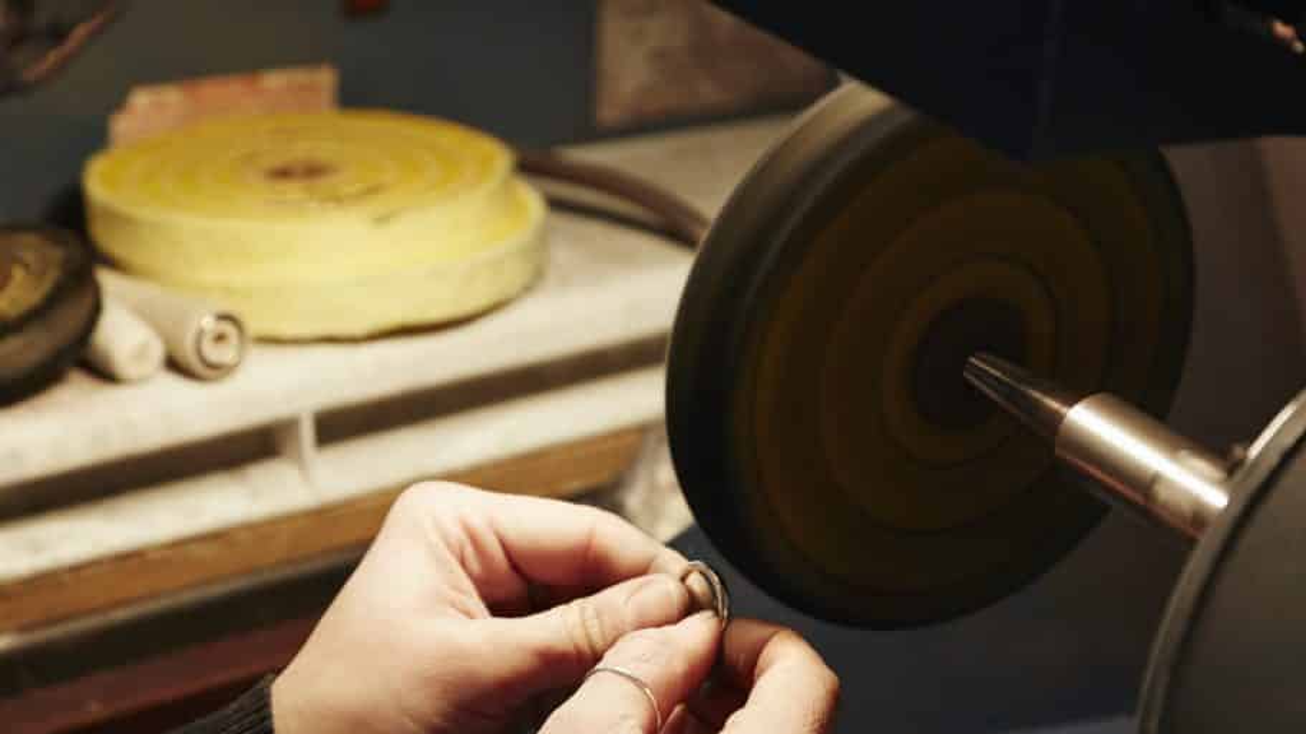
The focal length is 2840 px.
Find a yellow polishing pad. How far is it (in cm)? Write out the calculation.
Location: (320, 221)
Edge pixels: (86, 202), (541, 234)
Size in pixels = √((541 - 86)² + (234 - 202)²) = 456 px
Physical size ≈ 18.9 cm
Depth = focal length · physical size / size in pixels = 2840 · 18.9 / 456 = 117.7 cm
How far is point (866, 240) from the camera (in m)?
0.748
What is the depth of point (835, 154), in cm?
72.7
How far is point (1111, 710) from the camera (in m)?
0.903
